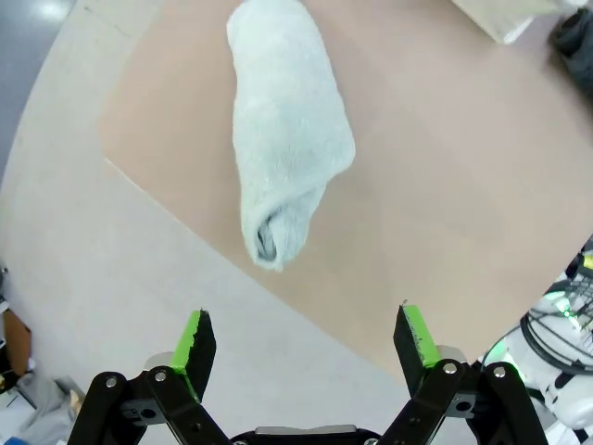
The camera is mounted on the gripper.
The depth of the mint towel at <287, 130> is 18.4 centimeters.
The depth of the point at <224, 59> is 31.8 centimeters.
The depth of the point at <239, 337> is 144.5 centimeters.
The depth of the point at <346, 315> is 39.7 centimeters.
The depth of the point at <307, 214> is 18.2 centimeters.
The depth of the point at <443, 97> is 30.8 centimeters.
